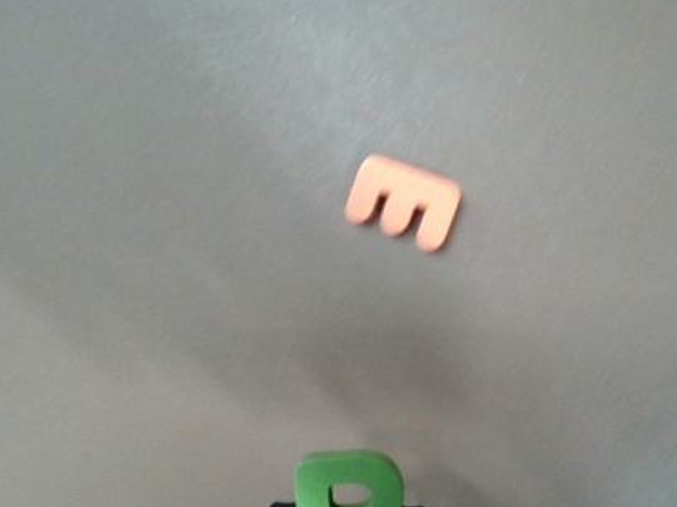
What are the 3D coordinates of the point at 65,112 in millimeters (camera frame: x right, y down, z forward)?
(-90, -46, 224)

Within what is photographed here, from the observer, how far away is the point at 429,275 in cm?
19.9

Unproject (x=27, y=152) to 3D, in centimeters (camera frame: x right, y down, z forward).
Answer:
(-10.4, -3.4, 22.7)

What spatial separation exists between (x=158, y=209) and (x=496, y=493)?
143mm

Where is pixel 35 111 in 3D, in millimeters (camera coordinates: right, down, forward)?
(-101, -47, 226)

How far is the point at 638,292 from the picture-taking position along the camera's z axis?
186mm

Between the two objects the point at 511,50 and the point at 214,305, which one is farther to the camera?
the point at 214,305

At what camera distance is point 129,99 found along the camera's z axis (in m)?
0.219

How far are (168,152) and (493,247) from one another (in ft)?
0.359

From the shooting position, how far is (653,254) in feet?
0.606

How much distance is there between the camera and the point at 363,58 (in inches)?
7.99

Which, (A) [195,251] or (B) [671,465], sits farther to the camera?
(A) [195,251]

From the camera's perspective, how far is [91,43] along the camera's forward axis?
0.727 ft

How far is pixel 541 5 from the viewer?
19.2 centimetres

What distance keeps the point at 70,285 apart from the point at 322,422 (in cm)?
9.8

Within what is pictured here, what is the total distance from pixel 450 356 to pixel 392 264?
3.4cm

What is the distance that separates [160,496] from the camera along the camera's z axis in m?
0.218

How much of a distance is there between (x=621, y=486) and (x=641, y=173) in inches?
3.79

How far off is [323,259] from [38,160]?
0.103 metres

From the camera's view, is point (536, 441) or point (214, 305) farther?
point (214, 305)

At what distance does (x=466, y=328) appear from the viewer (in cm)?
19.6
